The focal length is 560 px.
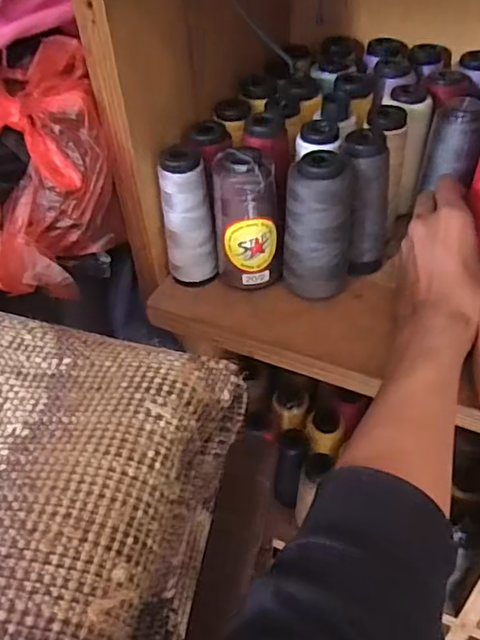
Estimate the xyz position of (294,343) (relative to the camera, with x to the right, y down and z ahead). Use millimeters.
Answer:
(41, 18, 425)

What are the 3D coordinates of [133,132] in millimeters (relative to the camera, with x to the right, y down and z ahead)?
(-74, -131, 393)

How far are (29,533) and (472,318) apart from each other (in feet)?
1.002

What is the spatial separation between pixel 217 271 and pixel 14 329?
229mm

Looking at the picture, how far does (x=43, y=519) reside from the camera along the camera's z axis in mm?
194

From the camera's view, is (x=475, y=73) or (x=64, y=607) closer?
(x=64, y=607)

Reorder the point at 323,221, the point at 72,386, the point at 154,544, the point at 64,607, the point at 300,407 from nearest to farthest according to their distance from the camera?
the point at 64,607 < the point at 154,544 < the point at 72,386 < the point at 323,221 < the point at 300,407

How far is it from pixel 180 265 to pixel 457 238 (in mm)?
217

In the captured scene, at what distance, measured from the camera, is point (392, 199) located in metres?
0.476

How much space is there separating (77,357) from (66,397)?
2.3 cm

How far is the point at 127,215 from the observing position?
44.5 centimetres

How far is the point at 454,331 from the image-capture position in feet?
1.193

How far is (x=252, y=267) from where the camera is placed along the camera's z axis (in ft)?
1.462

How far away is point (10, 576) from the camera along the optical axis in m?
0.182

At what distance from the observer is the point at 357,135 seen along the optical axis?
16.69 inches

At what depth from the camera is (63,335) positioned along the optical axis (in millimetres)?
266

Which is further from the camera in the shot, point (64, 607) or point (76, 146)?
point (76, 146)

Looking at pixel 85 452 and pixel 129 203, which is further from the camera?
pixel 129 203

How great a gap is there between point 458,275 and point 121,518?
289 mm

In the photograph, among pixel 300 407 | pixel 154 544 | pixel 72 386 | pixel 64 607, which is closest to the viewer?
pixel 64 607

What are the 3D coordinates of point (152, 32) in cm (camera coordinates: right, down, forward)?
(-6.0, -19.5, 38.4)

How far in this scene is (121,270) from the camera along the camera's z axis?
0.480 metres

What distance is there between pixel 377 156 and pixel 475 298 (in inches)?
4.91
